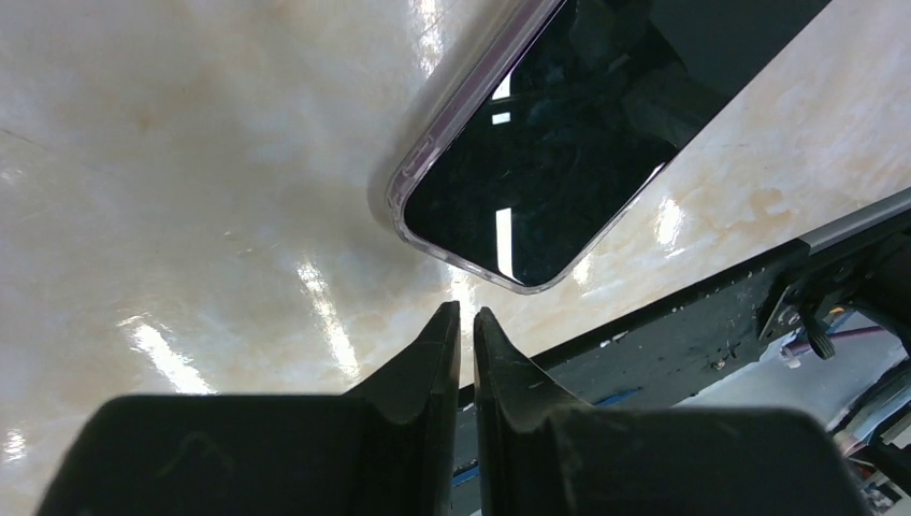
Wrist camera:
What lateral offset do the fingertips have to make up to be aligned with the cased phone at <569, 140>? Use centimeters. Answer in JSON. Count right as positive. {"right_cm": 3.1}
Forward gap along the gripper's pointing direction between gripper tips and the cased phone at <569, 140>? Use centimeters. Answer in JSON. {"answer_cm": 3.1}
